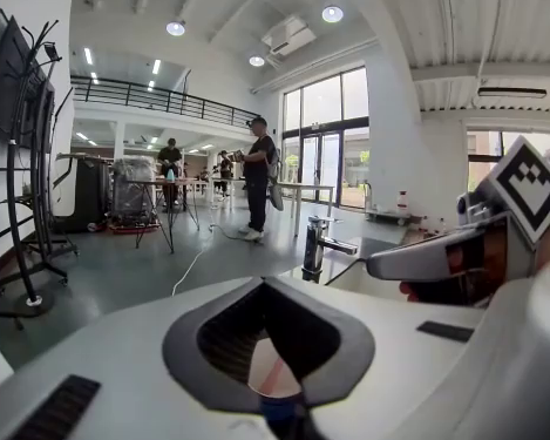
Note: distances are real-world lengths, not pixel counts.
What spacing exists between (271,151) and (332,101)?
4.260 m

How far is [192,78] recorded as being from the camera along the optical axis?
4.110m

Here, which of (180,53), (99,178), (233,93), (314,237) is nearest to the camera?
(314,237)

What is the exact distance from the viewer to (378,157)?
12.936 feet

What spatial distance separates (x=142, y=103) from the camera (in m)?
3.526

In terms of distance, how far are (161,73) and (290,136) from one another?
5.045m

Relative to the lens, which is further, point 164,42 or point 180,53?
point 180,53

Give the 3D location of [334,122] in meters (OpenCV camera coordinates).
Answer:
(1.869, -2.863, 4.733)

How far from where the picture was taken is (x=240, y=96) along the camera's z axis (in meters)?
5.471

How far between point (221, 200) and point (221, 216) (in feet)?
5.201

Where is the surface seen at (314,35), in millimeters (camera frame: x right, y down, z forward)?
(1299, -5047, 3335)

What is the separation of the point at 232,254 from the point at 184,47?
622.6 cm

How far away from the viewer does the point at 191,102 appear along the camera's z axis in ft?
14.667

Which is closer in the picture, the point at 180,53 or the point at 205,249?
the point at 205,249

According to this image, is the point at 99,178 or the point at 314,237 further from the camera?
the point at 99,178

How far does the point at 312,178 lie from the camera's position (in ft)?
18.264

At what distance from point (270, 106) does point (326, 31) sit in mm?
3258

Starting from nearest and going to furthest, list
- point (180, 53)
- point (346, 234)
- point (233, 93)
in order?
point (346, 234)
point (180, 53)
point (233, 93)

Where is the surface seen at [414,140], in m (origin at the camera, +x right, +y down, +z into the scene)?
(3.270, -1.684, 3.290)

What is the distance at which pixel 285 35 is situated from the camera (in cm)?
311.7

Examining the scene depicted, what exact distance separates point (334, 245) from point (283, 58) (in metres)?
6.981

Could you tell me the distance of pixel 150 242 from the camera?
1691mm

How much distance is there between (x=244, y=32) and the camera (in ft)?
11.382
